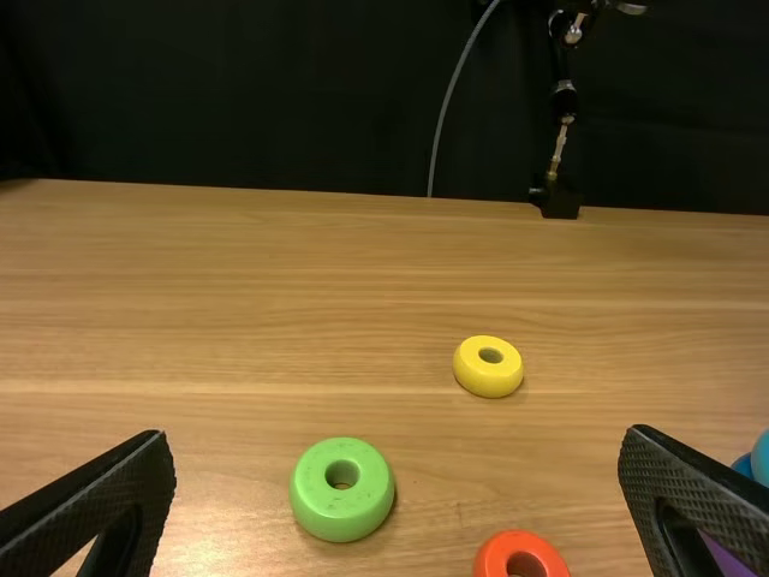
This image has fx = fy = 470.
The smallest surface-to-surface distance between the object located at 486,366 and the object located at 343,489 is 9 centimetres.
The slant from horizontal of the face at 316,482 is 2°.
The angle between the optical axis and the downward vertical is 58°.
